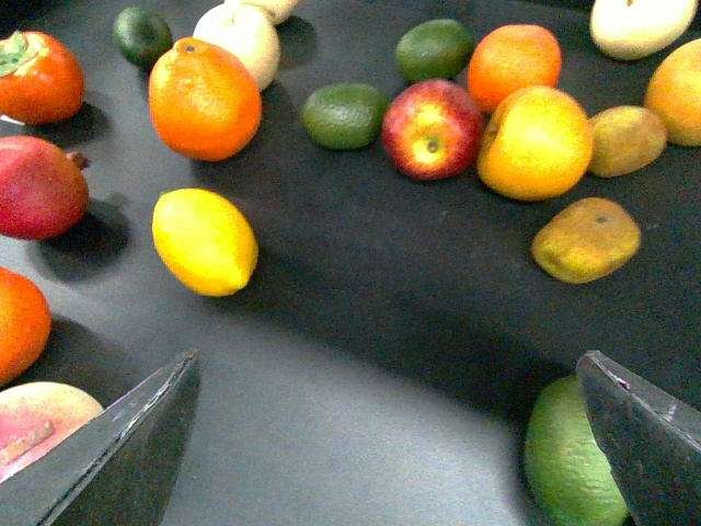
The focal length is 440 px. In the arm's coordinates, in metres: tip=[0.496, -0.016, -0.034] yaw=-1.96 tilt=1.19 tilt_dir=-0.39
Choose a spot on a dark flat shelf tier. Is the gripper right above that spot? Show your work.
Dark flat shelf tier: at (362, 459)
Where the gripper would land: (363, 510)
Gap right in the image ~ -0.002 m
Gap up in the image ~ 0.027 m
Image right, in the arm's axes = (cos(yaw), sin(yaw)) = (cos(-1.96), sin(-1.96)) = (-0.379, -0.925)
Image up, in the arm's axes = (-sin(yaw), cos(yaw)) = (0.925, -0.379)
Move = gap right * image right + gap up * image up = -0.002 * (-0.379, -0.925) + 0.027 * (0.925, -0.379) = (0.026, -0.008) m
Goal = tip + move = (0.496, -0.016) + (0.026, -0.008) = (0.522, -0.024) m
Length of the move = sqrt(0.026**2 + (-0.008)**2) = 0.027 m
Lined up (within 0.02 m)? 0.027 >= 0.02, so no
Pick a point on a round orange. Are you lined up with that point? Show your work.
Round orange: at (205, 96)
Where the gripper would land: (363, 510)
Gap right in the image ~ -0.124 m
Gap up in the image ~ 0.271 m
Image right, in the arm's axes = (cos(yaw), sin(yaw)) = (cos(-1.96), sin(-1.96)) = (-0.379, -0.925)
Image up, in the arm's axes = (-sin(yaw), cos(yaw)) = (0.925, -0.379)
Move = gap right * image right + gap up * image up = -0.124 * (-0.379, -0.925) + 0.271 * (0.925, -0.379) = (0.298, 0.012) m
Goal = tip + move = (0.496, -0.016) + (0.298, 0.012) = (0.794, -0.004) m
Length of the move = sqrt(0.298**2 + 0.012**2) = 0.298 m
Lined up (within 0.02 m)? 0.298 >= 0.02, so no
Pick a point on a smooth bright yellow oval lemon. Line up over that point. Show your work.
Smooth bright yellow oval lemon: at (205, 240)
Where the gripper would land: (363, 510)
Gap right in the image ~ -0.105 m
Gap up in the image ~ 0.147 m
Image right, in the arm's axes = (cos(yaw), sin(yaw)) = (cos(-1.96), sin(-1.96)) = (-0.379, -0.925)
Image up, in the arm's axes = (-sin(yaw), cos(yaw)) = (0.925, -0.379)
Move = gap right * image right + gap up * image up = -0.105 * (-0.379, -0.925) + 0.147 * (0.925, -0.379) = (0.176, 0.041) m
Goal = tip + move = (0.496, -0.016) + (0.176, 0.041) = (0.672, 0.025) m
Length of the move = sqrt(0.176**2 + 0.041**2) = 0.181 m
Lined up before the move (within 0.02 m)? 0.181 >= 0.02, so no
